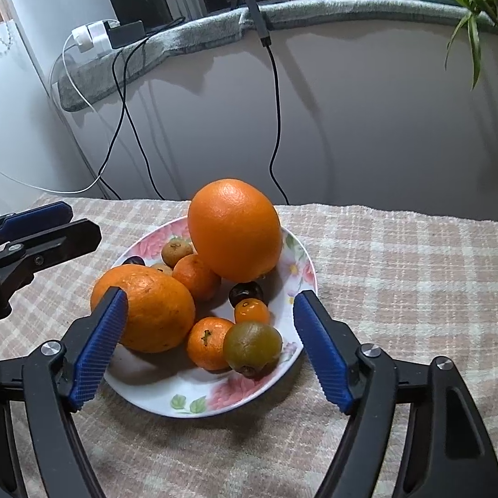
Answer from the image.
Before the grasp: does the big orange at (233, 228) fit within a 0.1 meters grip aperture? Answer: Yes
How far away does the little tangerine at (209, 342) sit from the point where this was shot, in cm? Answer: About 16.4 centimeters
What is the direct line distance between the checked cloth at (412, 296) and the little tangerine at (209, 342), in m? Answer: About 0.159 meters
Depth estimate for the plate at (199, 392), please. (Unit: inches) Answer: About 6.0 inches
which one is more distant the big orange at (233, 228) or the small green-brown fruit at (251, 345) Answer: The big orange
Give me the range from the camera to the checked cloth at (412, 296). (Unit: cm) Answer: About 17.0 centimeters
